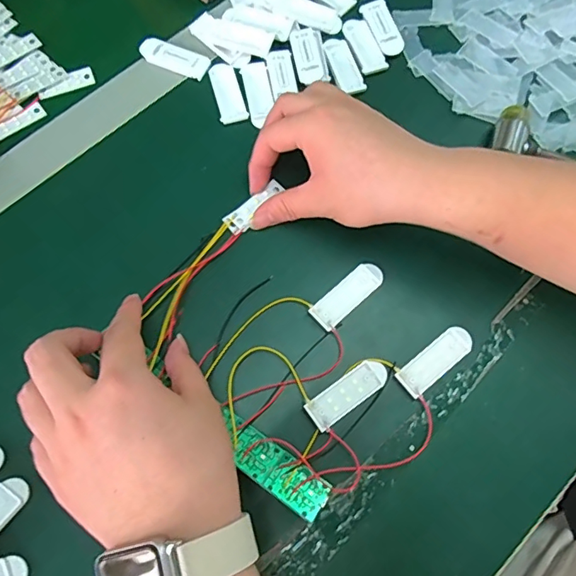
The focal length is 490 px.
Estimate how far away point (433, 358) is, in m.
0.320
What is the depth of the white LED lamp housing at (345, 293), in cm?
33.4
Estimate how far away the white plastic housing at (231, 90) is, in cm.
38.3
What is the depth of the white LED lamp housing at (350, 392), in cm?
31.3
